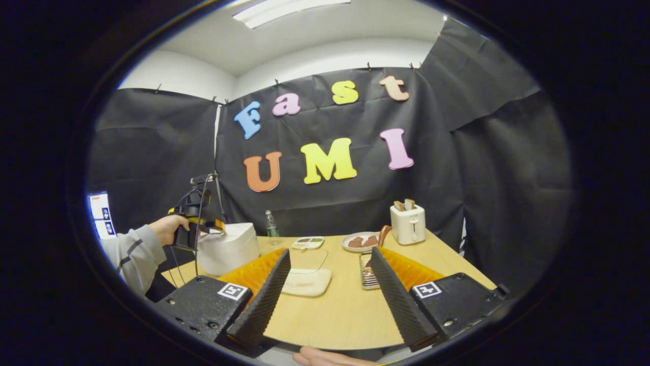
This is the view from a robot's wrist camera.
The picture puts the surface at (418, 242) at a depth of sixty centimetres.
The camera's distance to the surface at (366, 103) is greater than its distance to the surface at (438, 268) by sixty-five centimetres.
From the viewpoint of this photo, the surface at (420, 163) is ninety-three centimetres away.
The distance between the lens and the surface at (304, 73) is one hundred thirteen centimetres.
